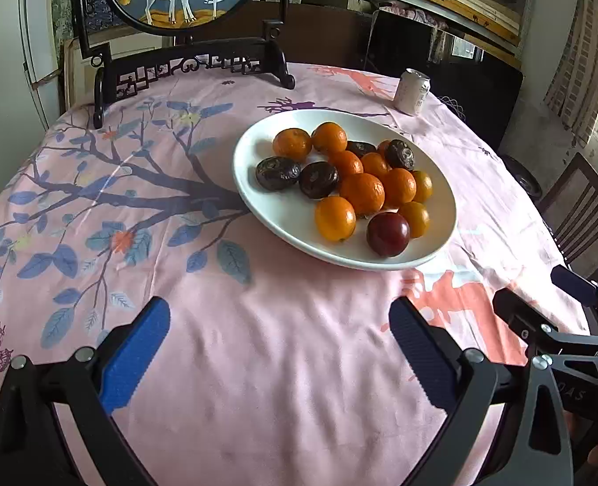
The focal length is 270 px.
From the lens, the point at (154, 107) is about 36.7cm away.
Relative to the camera, the point at (104, 194) sits at a depth of 24.8cm.
The point at (384, 438) has a depth from the camera of 15.3cm.
Looking through the camera, the point at (178, 47) is about 36.0cm away.
The point at (266, 70) lies at roughly 49.5cm from the camera.
In camera coordinates, the point at (265, 352) has a depth of 18.5cm.
